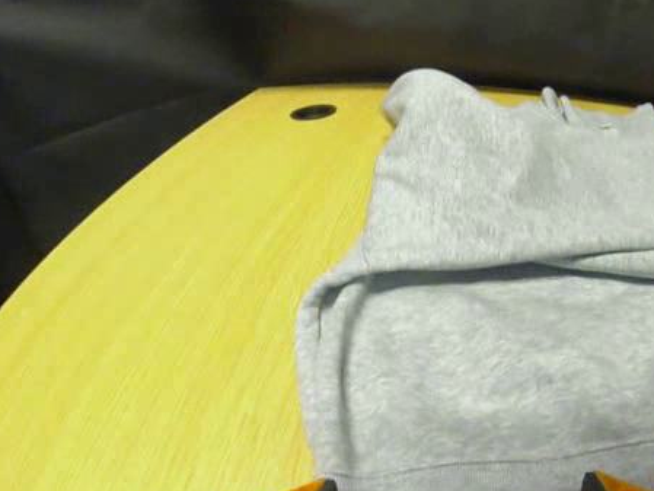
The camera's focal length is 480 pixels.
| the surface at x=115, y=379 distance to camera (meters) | 0.230 |
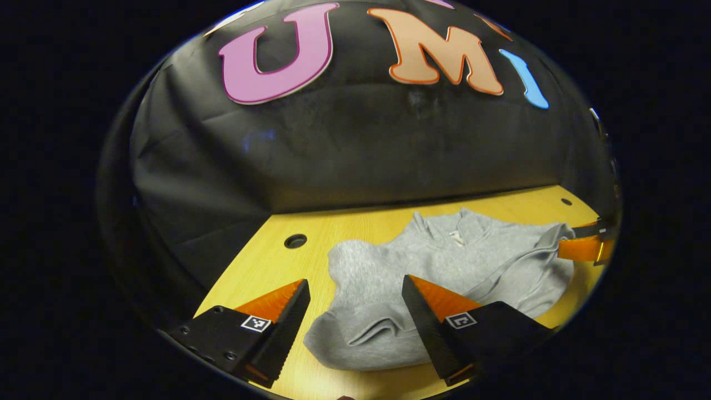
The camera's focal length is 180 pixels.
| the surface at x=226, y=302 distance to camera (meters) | 0.186 |
